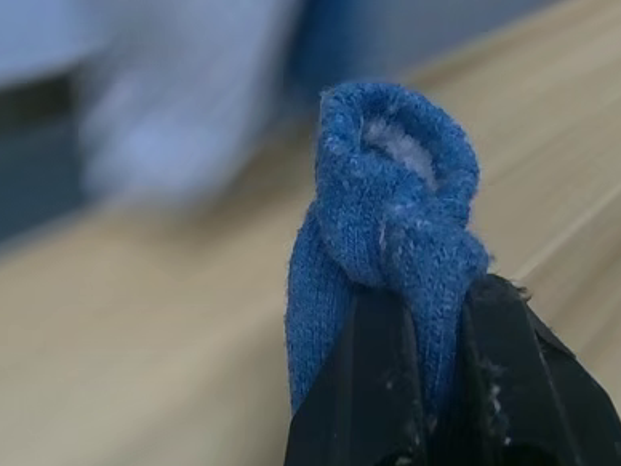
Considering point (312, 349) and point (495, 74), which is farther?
point (495, 74)

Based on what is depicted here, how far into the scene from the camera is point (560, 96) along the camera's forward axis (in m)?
0.281

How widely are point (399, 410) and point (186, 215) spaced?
158 millimetres

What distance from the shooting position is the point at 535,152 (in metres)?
0.254

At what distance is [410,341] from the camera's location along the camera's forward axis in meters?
0.075

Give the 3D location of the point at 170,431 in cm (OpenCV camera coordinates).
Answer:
(-3.7, 5.4, 17.2)

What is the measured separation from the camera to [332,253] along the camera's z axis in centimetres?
9.2

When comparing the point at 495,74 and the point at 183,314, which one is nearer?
the point at 183,314

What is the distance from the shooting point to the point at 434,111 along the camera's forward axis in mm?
103

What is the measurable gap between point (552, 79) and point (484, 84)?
0.130 feet

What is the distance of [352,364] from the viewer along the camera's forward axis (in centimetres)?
7.2

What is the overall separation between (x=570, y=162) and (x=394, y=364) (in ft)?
0.701

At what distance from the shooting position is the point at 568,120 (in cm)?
27.1

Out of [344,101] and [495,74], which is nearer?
[344,101]

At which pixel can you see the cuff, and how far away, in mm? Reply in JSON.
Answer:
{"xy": [396, 183], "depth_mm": 90}

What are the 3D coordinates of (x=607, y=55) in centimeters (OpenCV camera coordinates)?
(15.5, -9.3, 31.5)

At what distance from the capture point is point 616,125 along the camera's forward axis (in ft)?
0.905

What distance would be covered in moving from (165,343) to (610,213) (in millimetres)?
177
